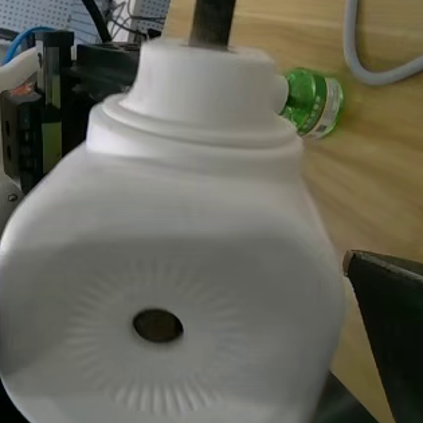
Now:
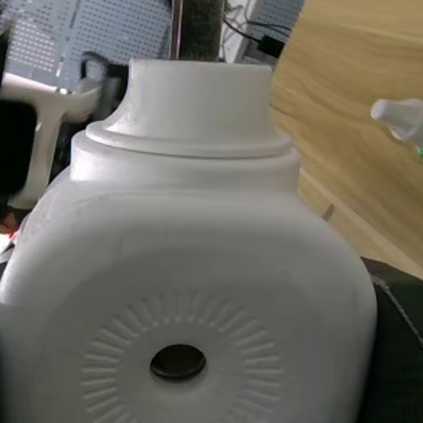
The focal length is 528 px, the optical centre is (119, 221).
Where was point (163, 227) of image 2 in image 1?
moved
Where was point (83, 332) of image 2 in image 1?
moved
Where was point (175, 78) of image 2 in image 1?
moved
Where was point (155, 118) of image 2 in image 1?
moved
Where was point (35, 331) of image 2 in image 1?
moved
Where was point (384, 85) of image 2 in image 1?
hidden
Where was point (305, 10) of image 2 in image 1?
out of view
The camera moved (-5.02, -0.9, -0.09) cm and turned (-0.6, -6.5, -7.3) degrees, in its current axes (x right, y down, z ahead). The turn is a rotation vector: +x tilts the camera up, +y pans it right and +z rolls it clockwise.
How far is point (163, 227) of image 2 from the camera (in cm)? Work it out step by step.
Match in image 1: it moved, so can't triangulate
Depth ≈ 6.9 cm
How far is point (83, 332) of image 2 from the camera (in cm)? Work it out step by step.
Match in image 1: it moved, so can't triangulate
Depth ≈ 7.4 cm
